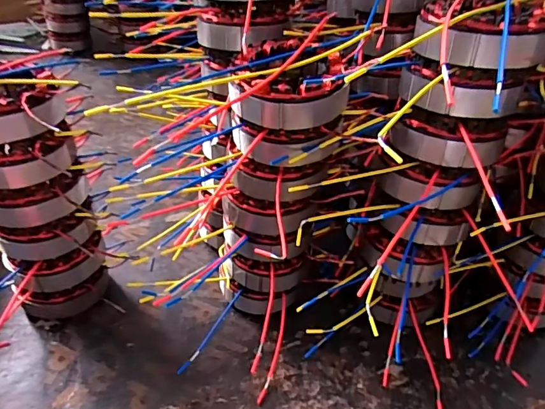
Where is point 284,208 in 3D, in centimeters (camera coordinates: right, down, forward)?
(1.0, 0.3, 37.9)

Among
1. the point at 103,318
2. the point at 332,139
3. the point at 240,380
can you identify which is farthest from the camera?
the point at 103,318

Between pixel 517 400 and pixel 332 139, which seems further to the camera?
pixel 517 400

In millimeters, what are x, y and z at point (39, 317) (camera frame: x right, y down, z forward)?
(-231, 112, 447)

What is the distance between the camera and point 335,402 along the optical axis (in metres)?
0.399

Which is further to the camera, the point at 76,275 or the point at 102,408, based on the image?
the point at 76,275

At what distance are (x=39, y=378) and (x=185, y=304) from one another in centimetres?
14.6

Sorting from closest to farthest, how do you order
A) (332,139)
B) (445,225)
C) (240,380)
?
(332,139), (445,225), (240,380)

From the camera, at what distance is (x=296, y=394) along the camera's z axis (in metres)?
0.405

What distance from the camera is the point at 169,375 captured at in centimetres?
41.3

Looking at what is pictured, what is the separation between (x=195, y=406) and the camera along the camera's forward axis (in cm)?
39.3

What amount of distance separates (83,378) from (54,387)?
0.024m

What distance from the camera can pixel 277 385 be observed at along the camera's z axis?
410 mm

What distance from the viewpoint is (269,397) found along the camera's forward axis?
401mm

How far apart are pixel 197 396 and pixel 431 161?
282 mm

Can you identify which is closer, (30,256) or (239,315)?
(30,256)

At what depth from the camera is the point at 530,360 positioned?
0.445m

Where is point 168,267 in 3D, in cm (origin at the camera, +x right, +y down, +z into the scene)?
(-11.9, 7.3, 51.7)

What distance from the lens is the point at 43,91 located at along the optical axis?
0.337m

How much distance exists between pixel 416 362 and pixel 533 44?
295mm

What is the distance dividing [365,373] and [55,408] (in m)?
0.275

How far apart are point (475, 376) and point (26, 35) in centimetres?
111.5

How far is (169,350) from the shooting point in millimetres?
436
